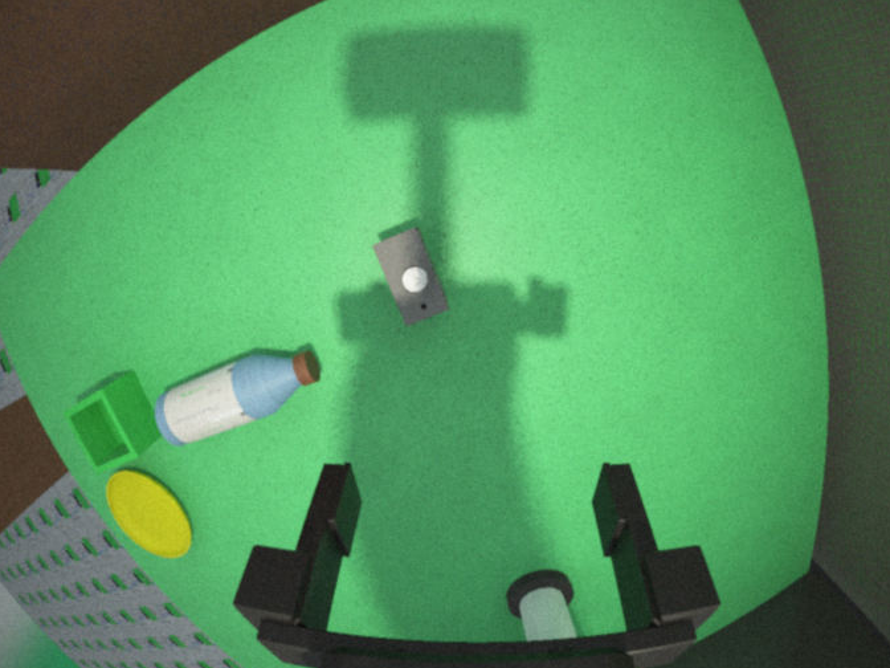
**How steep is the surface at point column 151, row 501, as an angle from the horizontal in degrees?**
0 deg.

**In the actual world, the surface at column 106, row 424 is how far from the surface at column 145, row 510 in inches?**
5.2 in.

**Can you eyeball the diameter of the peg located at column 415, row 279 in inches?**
0.7 in.

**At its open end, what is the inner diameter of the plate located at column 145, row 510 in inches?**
5.3 in.

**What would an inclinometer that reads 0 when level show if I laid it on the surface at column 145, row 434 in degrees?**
90 deg.

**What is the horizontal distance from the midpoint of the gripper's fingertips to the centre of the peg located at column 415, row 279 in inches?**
1.8 in.

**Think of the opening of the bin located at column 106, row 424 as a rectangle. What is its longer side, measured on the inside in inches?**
2.9 in.

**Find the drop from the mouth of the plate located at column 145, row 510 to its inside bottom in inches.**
0.6 in.

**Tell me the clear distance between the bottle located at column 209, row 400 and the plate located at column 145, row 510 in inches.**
4.0 in.

